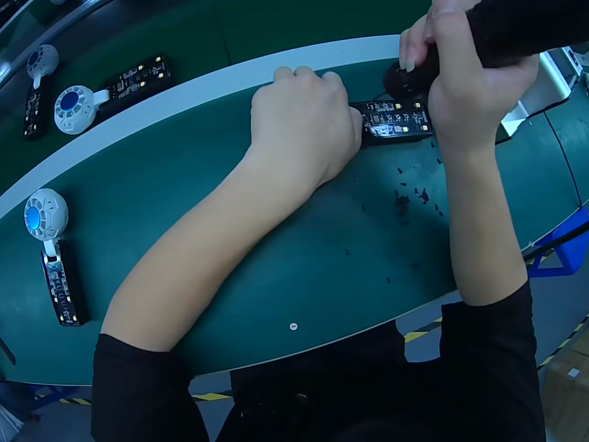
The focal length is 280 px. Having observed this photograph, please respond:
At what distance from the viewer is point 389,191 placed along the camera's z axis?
28.6 centimetres

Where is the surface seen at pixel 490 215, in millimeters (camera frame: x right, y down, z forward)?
(158, -4, 180)

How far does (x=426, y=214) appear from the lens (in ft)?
0.939

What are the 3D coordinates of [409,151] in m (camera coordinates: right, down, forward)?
(0.130, -0.079, 0.287)

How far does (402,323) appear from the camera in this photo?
966 millimetres

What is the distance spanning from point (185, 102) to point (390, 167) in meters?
0.244

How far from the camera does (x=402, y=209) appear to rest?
11.25 inches

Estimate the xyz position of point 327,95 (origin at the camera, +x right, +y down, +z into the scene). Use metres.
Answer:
(0.026, -0.098, 0.199)

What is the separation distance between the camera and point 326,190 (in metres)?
0.284

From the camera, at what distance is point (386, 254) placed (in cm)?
28.6

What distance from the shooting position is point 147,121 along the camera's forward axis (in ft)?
0.902

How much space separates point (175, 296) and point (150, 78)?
253mm

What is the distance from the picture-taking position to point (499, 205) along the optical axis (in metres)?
0.175

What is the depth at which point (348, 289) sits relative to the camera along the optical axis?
284mm
